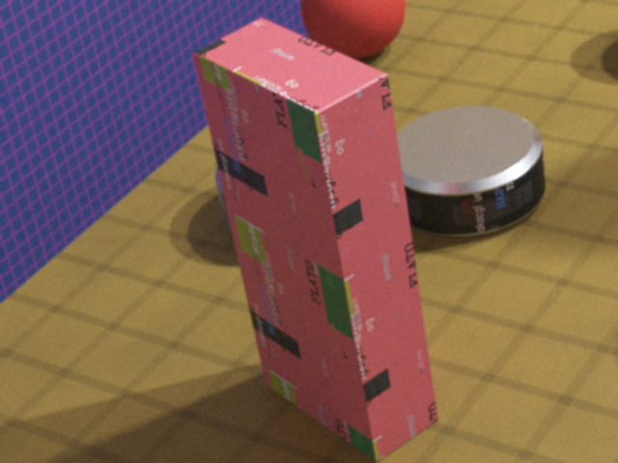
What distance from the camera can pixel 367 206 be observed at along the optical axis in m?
0.67

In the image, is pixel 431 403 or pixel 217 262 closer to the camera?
pixel 431 403

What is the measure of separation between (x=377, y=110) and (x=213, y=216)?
283 millimetres

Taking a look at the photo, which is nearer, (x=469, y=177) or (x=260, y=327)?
(x=260, y=327)

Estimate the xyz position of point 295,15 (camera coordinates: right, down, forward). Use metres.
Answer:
(-0.011, -0.179, 1.353)

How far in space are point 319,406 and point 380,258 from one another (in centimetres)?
10.1

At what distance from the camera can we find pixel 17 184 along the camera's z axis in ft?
3.66

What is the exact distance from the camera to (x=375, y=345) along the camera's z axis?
27.58 inches

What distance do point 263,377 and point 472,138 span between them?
18.4 centimetres

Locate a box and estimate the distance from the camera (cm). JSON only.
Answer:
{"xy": [321, 231], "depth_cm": 66.9}

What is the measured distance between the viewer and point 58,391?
31.86 inches

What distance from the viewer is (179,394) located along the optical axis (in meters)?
0.79

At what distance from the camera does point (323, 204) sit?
65.7cm

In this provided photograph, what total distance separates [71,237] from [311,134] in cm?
56.5

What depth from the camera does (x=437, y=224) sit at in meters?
0.86

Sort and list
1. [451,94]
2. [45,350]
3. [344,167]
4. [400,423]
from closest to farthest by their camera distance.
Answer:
[344,167] < [400,423] < [45,350] < [451,94]

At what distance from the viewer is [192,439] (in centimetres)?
76.4

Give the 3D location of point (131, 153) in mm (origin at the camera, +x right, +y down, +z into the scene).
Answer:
(-131, -58, 1211)
